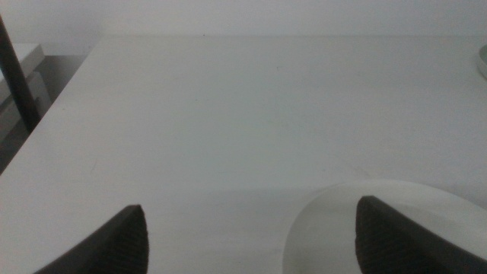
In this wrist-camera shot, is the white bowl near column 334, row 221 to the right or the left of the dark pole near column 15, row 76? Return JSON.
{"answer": "right"}

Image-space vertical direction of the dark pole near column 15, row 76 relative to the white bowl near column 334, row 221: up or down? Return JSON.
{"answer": "up"}

